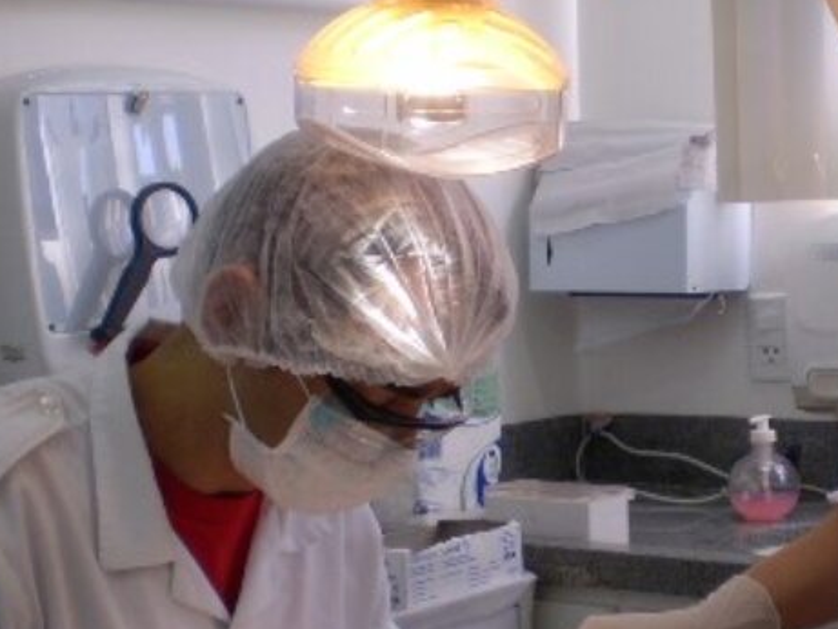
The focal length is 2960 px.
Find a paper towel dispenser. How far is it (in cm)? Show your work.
Position in the image: (637, 217)
Edge pixels: (531, 202), (749, 229)
Size in the image = √((749 − 531)² + (229 − 202)²) = 220 px
Physical size ≈ 25.2 cm
Depth = focal length × physical size / size in the image = 2960 × 25.2 / 220 = 339.1 cm
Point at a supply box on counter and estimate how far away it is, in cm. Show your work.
Position in the image: (564, 509)
Edge pixels: (488, 499), (626, 519)
Size in the image = √((626 − 488)² + (519 − 499)²) = 139 px
Physical size ≈ 15.0 cm
Depth = focal length × physical size / size in the image = 2960 × 15.0 / 139 = 319.4 cm
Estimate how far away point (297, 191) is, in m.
2.099
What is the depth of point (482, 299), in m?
2.130
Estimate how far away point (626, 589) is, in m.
3.043
